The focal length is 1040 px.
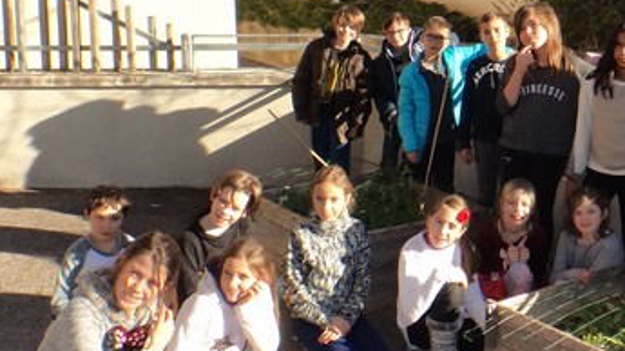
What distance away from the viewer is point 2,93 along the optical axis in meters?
8.86

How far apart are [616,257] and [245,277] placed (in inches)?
78.5

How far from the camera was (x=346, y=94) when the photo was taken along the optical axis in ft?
24.2

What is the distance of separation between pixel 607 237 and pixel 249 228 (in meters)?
1.90

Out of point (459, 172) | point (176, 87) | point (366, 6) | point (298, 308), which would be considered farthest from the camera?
point (366, 6)

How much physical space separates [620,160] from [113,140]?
4901mm

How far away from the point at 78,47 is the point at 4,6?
67 centimetres

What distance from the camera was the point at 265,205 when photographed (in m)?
6.48

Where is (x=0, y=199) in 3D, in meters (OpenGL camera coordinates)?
(-2.48, -0.20, -8.68)

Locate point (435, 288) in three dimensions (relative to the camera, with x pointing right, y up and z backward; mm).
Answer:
(599, -552, -5014)

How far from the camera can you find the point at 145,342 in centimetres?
412

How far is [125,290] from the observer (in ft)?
13.4

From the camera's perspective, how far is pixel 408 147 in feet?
22.2

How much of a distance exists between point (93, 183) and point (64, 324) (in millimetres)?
5097

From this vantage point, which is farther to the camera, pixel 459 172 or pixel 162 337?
pixel 459 172

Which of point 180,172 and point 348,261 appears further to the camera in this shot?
point 180,172

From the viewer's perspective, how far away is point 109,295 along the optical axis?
4.17 meters

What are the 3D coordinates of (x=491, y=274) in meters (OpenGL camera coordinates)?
(0.96, -0.53, -5.51)

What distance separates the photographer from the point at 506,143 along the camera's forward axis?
5816 mm

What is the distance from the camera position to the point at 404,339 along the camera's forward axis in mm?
5517

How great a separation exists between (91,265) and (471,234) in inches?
82.6

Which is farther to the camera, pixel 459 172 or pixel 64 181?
pixel 64 181

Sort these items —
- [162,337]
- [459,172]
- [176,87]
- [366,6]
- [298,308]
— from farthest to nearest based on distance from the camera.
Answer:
[366,6], [176,87], [459,172], [298,308], [162,337]
